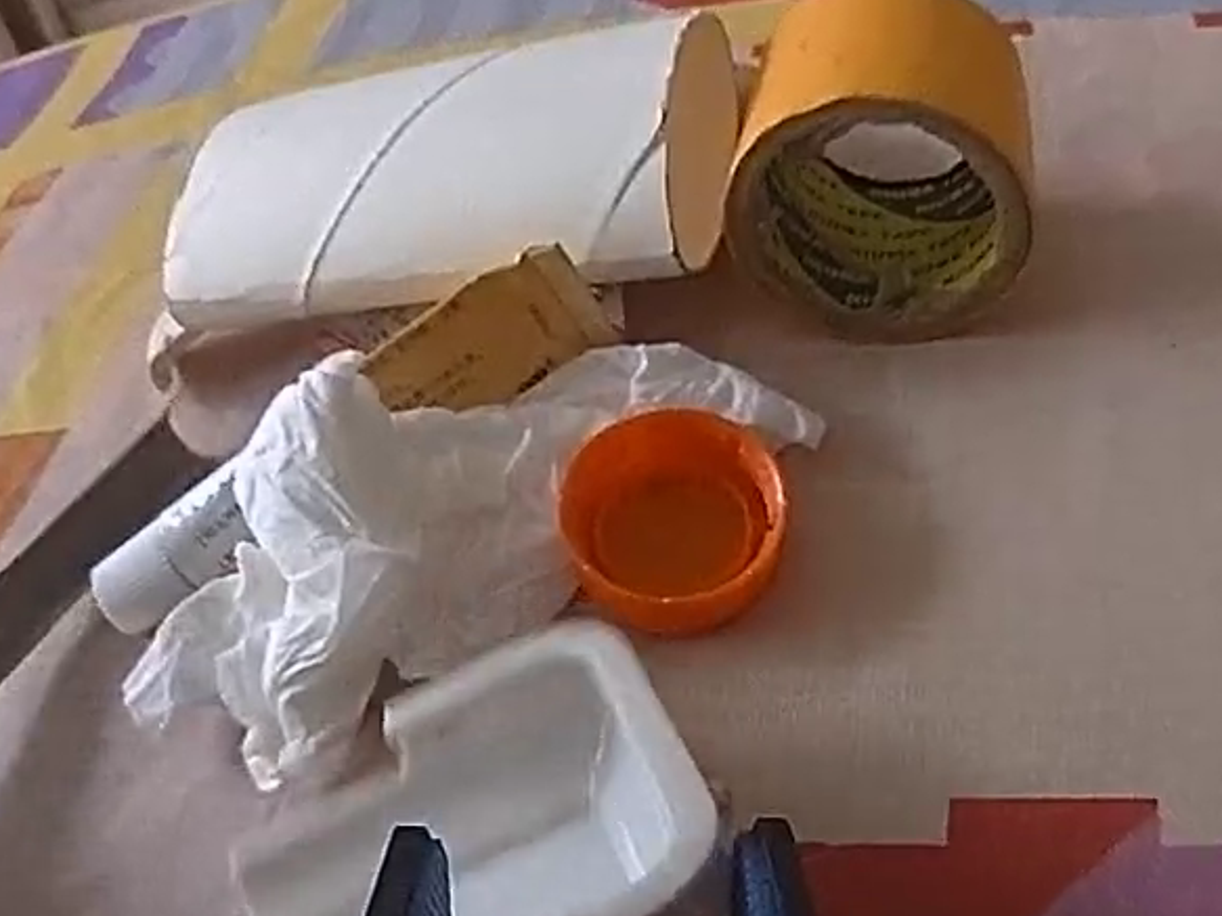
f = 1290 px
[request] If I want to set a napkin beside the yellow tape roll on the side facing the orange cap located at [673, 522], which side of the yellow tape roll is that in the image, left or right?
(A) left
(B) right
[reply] (A)
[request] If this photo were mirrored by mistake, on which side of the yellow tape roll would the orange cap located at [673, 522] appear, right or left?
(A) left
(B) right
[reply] (B)
